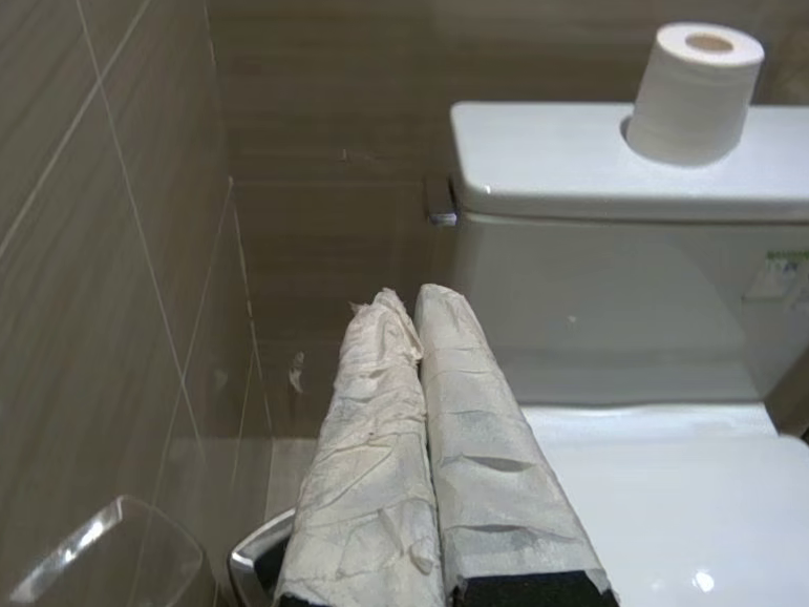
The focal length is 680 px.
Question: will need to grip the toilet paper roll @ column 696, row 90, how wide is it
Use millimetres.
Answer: About 102 mm.

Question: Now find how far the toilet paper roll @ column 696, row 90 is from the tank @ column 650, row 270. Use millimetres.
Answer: About 167 mm.

